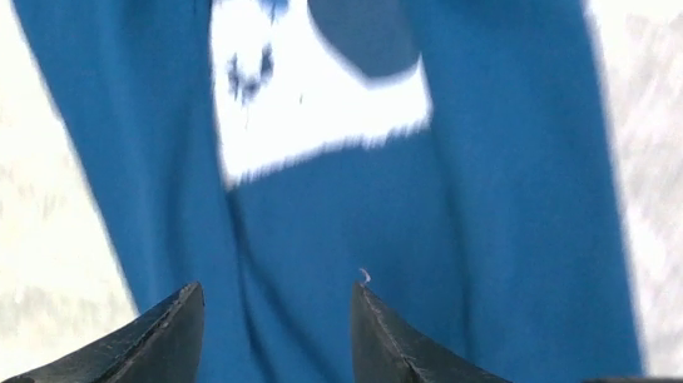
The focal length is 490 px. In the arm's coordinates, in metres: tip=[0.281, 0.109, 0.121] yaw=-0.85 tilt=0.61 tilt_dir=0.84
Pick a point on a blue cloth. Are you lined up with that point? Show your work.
Blue cloth: at (480, 219)
Where the gripper would land if lowered vertically: (302, 215)
Offset right in the picture ≈ 0.089 m
Offset up in the picture ≈ -0.001 m
Picture right, in the arm's axes = (cos(yaw), sin(yaw)) = (cos(-0.85), sin(-0.85)) = (0.660, -0.751)
Picture up, in the arm's axes = (-sin(yaw), cos(yaw)) = (0.751, 0.660)
Move = offset right × picture right + offset up × picture up = 0.089 × (0.660, -0.751) + (-0.001) × (0.751, 0.660) = (0.058, -0.067) m
Target = tip + move = (0.281, 0.109) + (0.058, -0.067) = (0.339, 0.042) m
Length of the move = √(0.058² + (-0.067)²) = 0.089 m
Lined up (within 0.02 m)? 0.089 ≥ 0.02, so no
